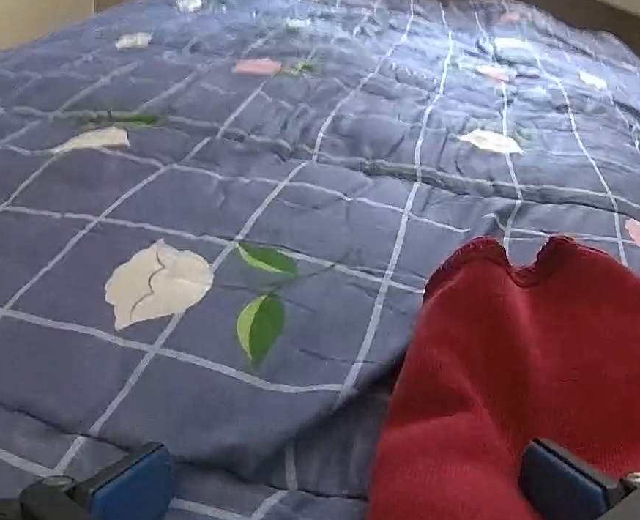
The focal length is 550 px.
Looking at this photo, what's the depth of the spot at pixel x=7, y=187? 26.5 cm
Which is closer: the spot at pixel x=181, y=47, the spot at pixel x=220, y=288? The spot at pixel x=220, y=288
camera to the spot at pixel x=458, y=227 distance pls 28.3 cm
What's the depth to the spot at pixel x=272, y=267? 22.9 cm
